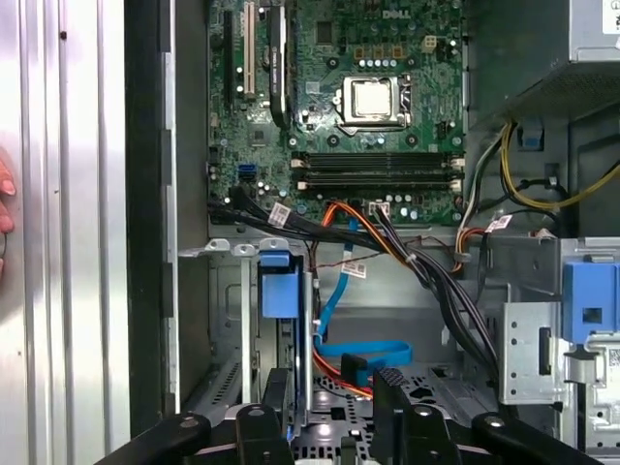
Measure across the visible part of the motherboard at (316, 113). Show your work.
True span ≈ 24.5 cm
Edges: (209, 113), (462, 113)
Span in pixels = 462 − 209 = 253 px
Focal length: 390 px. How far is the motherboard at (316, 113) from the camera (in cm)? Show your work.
Distance from the camera = focal length × true span ÷ span in pixels = 390 × 24.5 ÷ 253 = 37.8 cm
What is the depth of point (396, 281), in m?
0.392
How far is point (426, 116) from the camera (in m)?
0.372
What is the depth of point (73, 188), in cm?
39.6
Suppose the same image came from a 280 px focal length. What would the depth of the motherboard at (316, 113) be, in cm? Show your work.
Distance from the camera = focal length × true span ÷ span in pixels = 280 × 24.5 ÷ 253 = 27.1 cm
